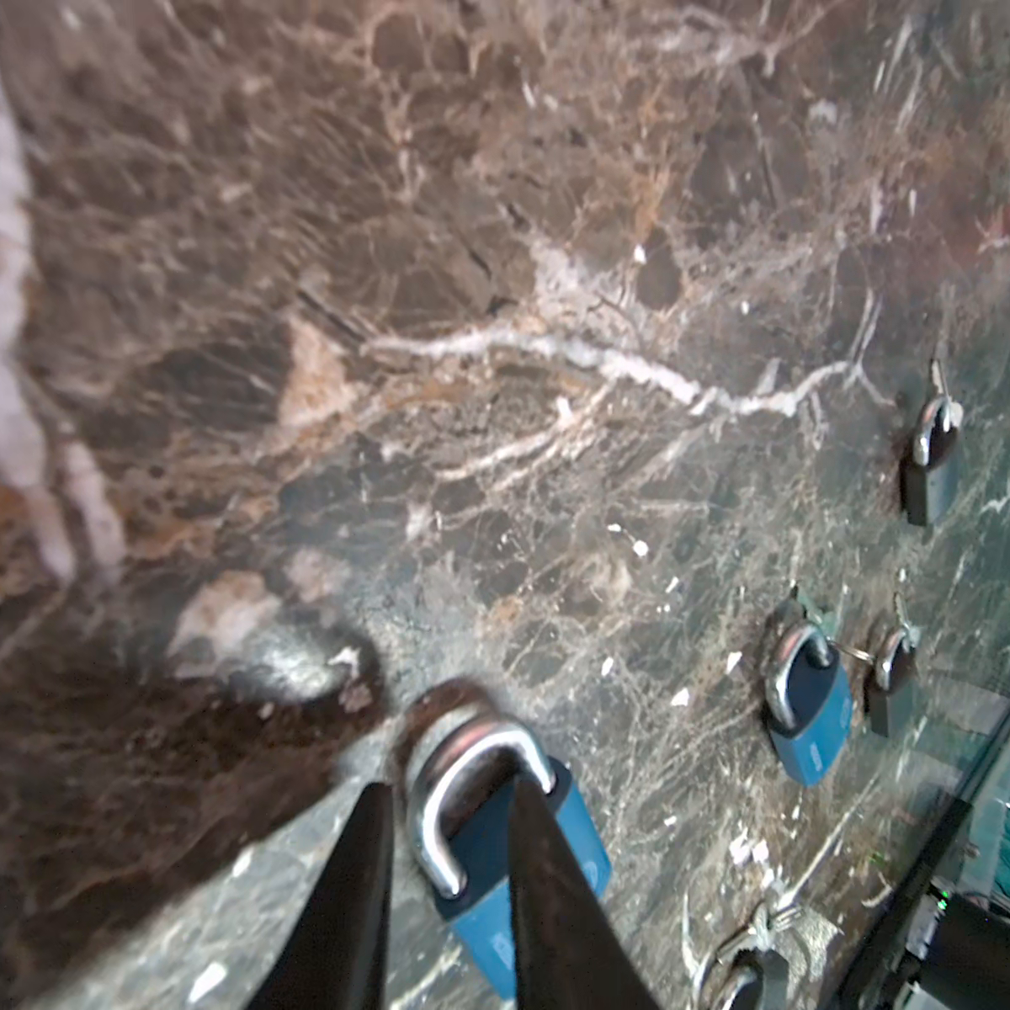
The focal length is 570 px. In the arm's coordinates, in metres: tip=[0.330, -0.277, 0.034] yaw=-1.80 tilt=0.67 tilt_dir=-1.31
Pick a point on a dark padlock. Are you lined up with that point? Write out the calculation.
Dark padlock: at (933, 454)
Going straight down, the gripper lands at: (387, 761)
Offset right in the picture: about 0.253 m
Offset up in the picture: about 0.038 m
Picture right, in the arm's axes = (cos(yaw), sin(yaw)) = (cos(-1.80), sin(-1.80)) = (-0.227, -0.974)
Picture up, in the arm's axes = (-sin(yaw), cos(yaw)) = (0.974, -0.227)
Move = offset right * picture right + offset up * picture up = 0.253 * (-0.227, -0.974) + 0.038 * (0.974, -0.227) = (-0.020, -0.255) m
New position = tip + move = (0.330, -0.277) + (-0.020, -0.255) = (0.310, -0.532) m
Length of the move = sqrt((-0.020)^2 + (-0.255)^2) = 0.256 m
Lined up (within 0.02 m)? 0.256 >= 0.02, so no
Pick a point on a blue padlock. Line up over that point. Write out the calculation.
Blue padlock: at (468, 860)
Going straight down, the gripper lands at: (387, 761)
Offset right in the picture: about 0.015 m
Offset up in the picture: about -0.024 m
Picture right, in the arm's axes = (cos(yaw), sin(yaw)) = (cos(-1.80), sin(-1.80)) = (-0.227, -0.974)
Picture up, in the arm's axes = (-sin(yaw), cos(yaw)) = (0.974, -0.227)
Move = offset right * picture right + offset up * picture up = 0.015 * (-0.227, -0.974) + (-0.024) * (0.974, -0.227) = (-0.027, -0.009) m
New position = tip + move = (0.330, -0.277) + (-0.027, -0.009) = (0.303, -0.286) m
Length of the move = sqrt((-0.027)^2 + (-0.009)^2) = 0.028 m
Lined up before moving (within 0.02 m)? 0.028 >= 0.02, so no
